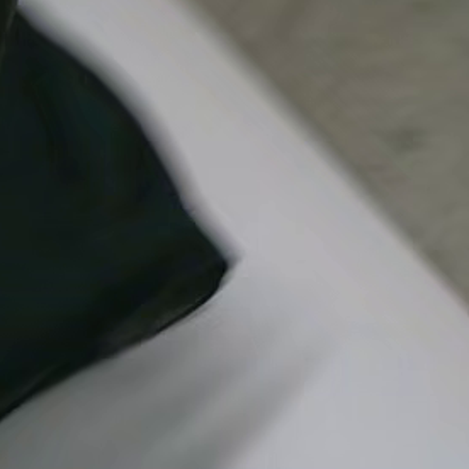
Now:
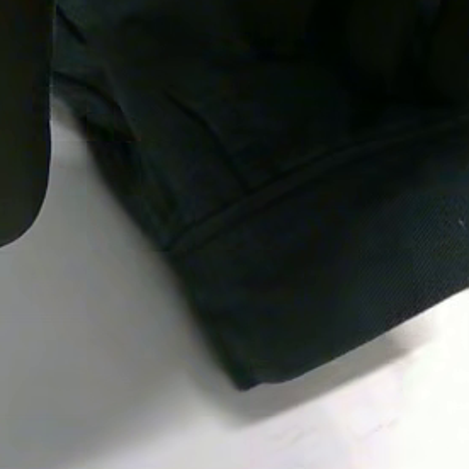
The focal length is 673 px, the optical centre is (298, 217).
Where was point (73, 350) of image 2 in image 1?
out of view
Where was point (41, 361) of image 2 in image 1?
out of view
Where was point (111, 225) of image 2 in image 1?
out of view
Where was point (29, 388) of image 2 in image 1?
out of view
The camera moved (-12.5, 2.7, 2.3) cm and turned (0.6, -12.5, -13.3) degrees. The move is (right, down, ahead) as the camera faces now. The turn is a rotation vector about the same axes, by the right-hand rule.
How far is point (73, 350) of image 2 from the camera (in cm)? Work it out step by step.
Match in image 1: out of view, so can't triangulate
Depth ~ 17.3 cm
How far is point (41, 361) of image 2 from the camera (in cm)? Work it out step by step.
Match in image 1: out of view, so can't triangulate
Depth ~ 16.7 cm
